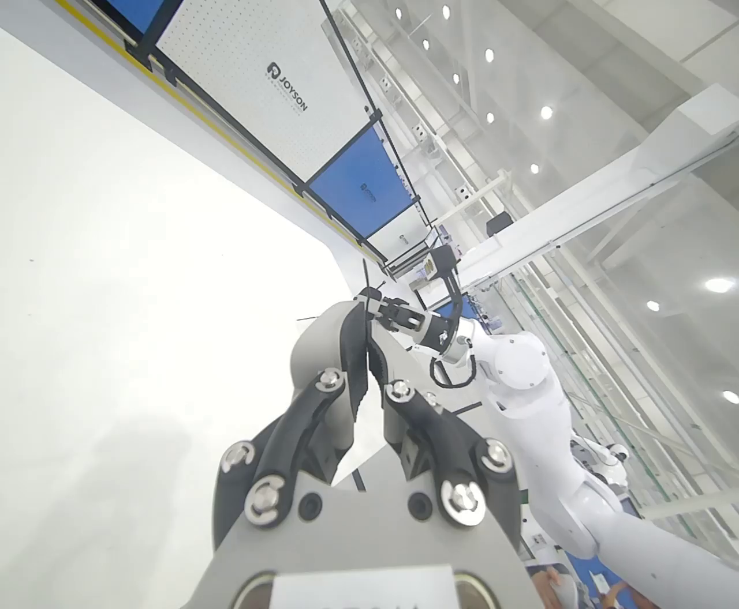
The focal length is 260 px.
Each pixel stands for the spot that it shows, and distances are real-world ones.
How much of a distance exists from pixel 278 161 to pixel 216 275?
76.81 inches

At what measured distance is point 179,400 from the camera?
240mm

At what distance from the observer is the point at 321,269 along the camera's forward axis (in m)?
0.663

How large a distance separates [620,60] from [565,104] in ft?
1.767

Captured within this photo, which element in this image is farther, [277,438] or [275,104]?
[275,104]

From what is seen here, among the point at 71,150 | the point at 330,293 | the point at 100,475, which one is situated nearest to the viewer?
the point at 100,475

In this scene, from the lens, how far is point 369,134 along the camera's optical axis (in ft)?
6.516

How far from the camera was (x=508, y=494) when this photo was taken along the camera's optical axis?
0.061 m

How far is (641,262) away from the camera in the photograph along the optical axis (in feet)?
10.492

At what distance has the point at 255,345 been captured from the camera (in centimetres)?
34.9

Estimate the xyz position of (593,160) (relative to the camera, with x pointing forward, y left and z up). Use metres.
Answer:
(3.019, -2.709, 1.766)

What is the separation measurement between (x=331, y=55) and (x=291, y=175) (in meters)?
0.790

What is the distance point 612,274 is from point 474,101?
333.0 centimetres

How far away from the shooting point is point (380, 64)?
13.802ft

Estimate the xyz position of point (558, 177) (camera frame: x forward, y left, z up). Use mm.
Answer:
(3512, -2671, 1815)

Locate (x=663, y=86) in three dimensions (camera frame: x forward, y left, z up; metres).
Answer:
(2.299, -2.692, 2.005)

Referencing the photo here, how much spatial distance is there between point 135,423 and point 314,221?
7.654 feet

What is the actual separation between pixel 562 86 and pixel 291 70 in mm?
3270

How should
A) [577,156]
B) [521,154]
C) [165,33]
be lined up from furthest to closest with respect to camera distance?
[521,154]
[577,156]
[165,33]

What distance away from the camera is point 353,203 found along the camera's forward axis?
100.40 inches

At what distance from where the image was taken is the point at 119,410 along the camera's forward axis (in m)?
0.200

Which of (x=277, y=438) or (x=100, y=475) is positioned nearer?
(x=277, y=438)

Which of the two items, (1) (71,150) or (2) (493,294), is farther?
(2) (493,294)
